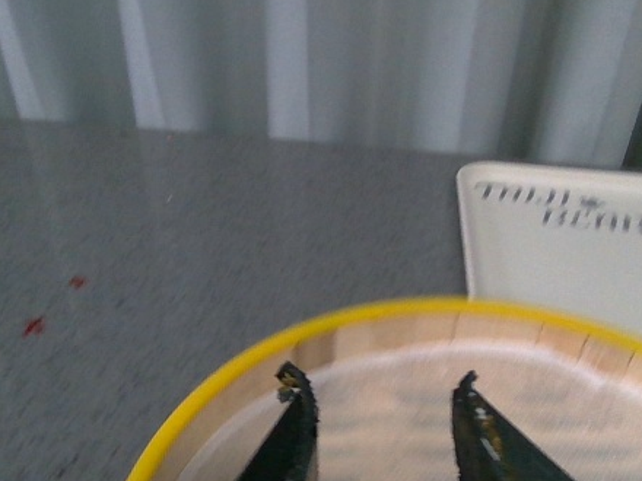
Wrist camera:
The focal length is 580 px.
i need the depth for the spot at pixel [518, 395]
(Unit: inches) Tell me briefly. Answer: In camera coordinates, the spot at pixel [518, 395] has a depth of 9.3 in.
i need the depth for the spot at pixel [312, 349]
(Unit: inches) Tell me briefly. Answer: In camera coordinates, the spot at pixel [312, 349] has a depth of 9.3 in.
i need the depth for the spot at pixel [476, 185]
(Unit: inches) Tell me briefly. Answer: In camera coordinates, the spot at pixel [476, 185] has a depth of 21.3 in.
i need the depth for the spot at pixel [60, 136]
(Unit: inches) Tell me briefly. Answer: In camera coordinates, the spot at pixel [60, 136] has a depth of 25.7 in.
i need the depth for the spot at pixel [349, 324]
(Unit: inches) Tell me briefly. Answer: In camera coordinates, the spot at pixel [349, 324] has a depth of 9.4 in.
i need the depth for the spot at pixel [83, 149]
(Unit: inches) Tell me briefly. Answer: In camera coordinates, the spot at pixel [83, 149] has a depth of 24.3 in.
